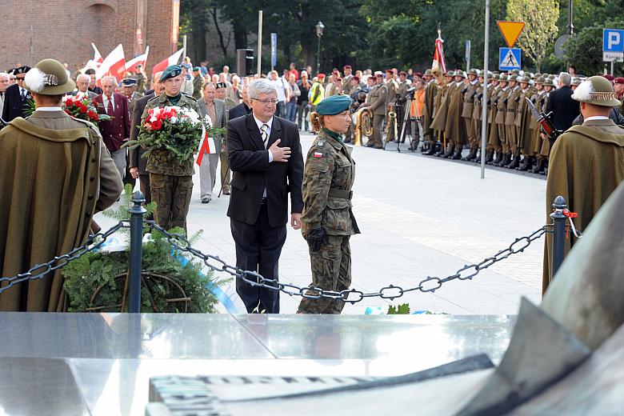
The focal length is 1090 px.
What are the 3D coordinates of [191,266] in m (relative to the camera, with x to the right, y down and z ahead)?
(-0.72, 0.35, 6.55)

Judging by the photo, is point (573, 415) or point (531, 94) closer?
point (573, 415)

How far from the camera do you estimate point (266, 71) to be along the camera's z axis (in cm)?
6919

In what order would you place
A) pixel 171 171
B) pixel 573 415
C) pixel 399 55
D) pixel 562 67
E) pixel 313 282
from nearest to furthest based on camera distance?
pixel 573 415 < pixel 313 282 < pixel 171 171 < pixel 562 67 < pixel 399 55

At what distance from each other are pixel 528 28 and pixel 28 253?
108 feet

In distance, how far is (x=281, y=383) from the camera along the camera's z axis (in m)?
3.58

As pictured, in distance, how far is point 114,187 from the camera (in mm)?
6918

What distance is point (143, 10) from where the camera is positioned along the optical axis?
48.0 m

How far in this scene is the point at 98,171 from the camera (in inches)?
266

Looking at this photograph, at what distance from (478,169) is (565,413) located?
2067 centimetres

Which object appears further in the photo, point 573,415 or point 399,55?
point 399,55

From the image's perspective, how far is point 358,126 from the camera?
29.6 metres

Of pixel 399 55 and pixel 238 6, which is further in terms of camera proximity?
pixel 238 6

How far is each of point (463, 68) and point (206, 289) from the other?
49223 mm

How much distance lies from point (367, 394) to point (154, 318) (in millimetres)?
3166

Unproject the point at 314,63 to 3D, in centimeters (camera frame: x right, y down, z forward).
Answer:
(17, -897, 6788)

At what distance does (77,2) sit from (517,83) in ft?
97.4

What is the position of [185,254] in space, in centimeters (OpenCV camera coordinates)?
(-79, 29, 684)

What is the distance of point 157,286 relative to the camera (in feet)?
21.3

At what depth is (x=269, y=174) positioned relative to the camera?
8.20 meters

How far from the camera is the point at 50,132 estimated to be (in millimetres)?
6645

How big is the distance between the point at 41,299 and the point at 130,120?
28.4 feet

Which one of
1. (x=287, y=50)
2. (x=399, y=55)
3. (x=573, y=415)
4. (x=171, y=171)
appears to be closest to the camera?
(x=573, y=415)
